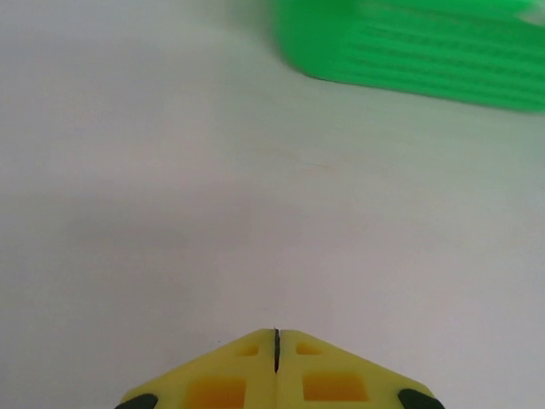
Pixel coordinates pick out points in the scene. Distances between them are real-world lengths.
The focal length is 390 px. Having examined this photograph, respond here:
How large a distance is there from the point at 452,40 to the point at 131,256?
173 mm

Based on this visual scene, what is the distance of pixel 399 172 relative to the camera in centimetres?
21.4

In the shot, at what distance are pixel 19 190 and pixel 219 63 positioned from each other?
0.121 metres

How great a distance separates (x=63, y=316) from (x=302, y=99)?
0.161m

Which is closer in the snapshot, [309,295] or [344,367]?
[344,367]

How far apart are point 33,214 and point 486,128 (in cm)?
25.2

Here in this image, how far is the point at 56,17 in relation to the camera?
21.4cm

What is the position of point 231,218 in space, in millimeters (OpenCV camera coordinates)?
(-20, 7, 188)

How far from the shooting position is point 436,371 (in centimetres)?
17.7

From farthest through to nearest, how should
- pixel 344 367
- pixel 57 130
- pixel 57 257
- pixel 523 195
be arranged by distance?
pixel 523 195 > pixel 57 130 > pixel 57 257 > pixel 344 367

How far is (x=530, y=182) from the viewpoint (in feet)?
0.744

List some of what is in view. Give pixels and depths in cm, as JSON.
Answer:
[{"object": "green basket", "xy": [429, 39], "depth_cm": 17.2}]

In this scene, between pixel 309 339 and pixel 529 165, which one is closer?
pixel 309 339

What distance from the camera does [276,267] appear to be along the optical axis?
18.3 centimetres

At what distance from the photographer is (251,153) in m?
0.203

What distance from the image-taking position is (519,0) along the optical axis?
5.16 inches

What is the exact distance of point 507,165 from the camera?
0.750 feet

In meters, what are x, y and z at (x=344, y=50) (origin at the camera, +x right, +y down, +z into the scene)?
(0.035, -0.074, 0.187)
